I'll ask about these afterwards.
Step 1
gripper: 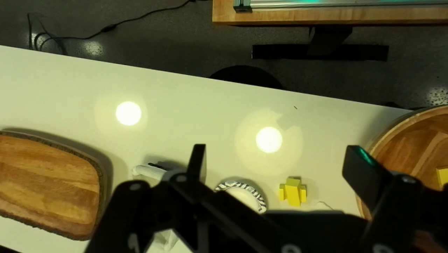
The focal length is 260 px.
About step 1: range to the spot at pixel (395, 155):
54.5 cm
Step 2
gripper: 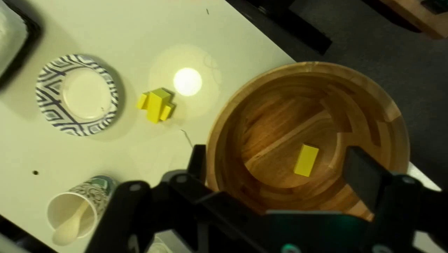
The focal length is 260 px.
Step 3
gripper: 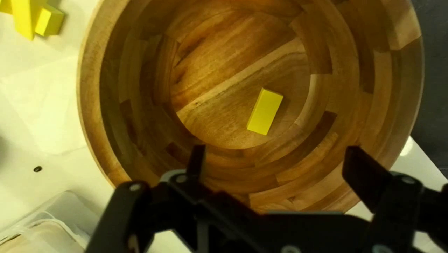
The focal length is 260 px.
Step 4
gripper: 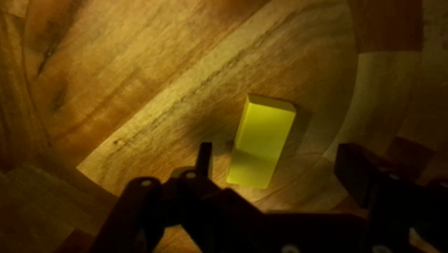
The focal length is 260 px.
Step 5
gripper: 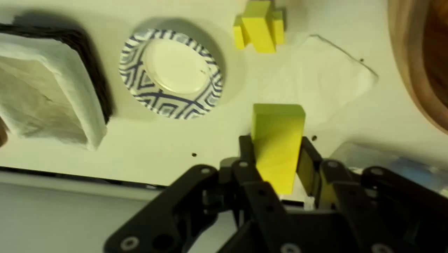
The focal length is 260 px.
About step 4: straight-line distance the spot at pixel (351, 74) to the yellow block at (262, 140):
6.4 cm
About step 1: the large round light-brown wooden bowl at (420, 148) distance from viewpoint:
53.3 cm
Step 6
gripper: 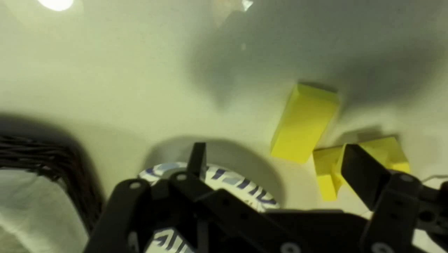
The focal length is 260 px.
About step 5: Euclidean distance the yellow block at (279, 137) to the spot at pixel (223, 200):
5.4 cm
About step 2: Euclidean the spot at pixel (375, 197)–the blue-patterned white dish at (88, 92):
52.2 cm
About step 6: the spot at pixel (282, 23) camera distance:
15.9 cm
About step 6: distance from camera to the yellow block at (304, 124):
18.3 cm
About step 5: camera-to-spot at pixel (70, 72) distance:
33.7 cm
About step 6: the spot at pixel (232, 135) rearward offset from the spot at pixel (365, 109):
3.4 cm
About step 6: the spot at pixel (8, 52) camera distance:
20.3 cm
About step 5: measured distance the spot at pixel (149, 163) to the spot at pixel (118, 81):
23.2 cm
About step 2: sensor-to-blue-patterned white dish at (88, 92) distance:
50.6 cm
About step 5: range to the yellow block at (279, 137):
15.1 cm
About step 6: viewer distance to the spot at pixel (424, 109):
17.9 cm
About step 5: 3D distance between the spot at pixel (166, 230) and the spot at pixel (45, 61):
32.1 cm
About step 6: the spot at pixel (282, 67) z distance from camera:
17.6 cm
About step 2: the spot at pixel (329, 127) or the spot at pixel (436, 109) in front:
the spot at pixel (329, 127)
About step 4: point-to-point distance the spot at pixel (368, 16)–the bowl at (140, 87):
12.9 cm
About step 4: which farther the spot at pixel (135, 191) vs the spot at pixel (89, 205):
the spot at pixel (89, 205)
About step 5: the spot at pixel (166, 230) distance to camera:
8.5 cm
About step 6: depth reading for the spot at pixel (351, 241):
8.2 cm
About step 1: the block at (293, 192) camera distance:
59.0 cm
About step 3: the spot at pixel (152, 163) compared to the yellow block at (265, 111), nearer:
the spot at pixel (152, 163)
